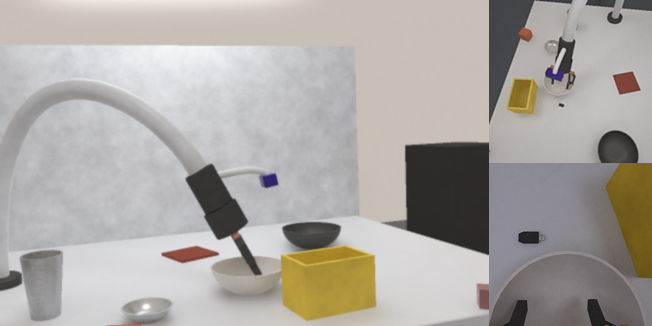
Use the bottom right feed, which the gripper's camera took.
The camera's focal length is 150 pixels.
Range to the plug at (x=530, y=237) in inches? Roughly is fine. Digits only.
7

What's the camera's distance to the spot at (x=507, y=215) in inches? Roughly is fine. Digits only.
8

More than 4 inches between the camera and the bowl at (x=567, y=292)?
Yes

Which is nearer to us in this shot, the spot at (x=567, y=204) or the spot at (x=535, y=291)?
spot at (x=535, y=291)

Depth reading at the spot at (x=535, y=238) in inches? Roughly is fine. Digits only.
7

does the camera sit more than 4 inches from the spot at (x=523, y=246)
Yes

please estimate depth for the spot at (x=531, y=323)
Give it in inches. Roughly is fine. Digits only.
7

